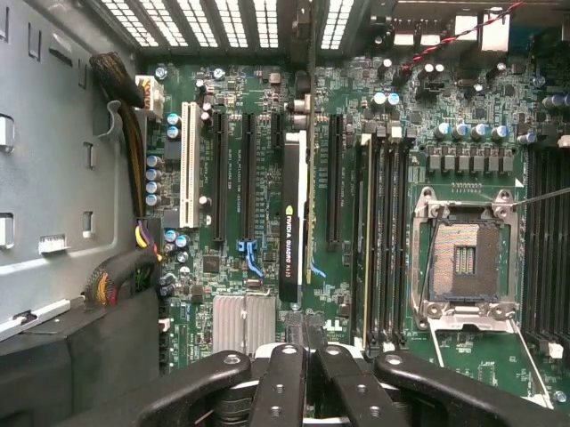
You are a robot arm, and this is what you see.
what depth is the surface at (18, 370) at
12.5 cm

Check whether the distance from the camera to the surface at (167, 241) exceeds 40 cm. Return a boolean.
False

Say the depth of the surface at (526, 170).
25.0 cm

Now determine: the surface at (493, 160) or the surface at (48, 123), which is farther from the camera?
The surface at (493, 160)

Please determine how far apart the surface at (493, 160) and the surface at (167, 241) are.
23.6 cm

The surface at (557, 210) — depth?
24.9 cm

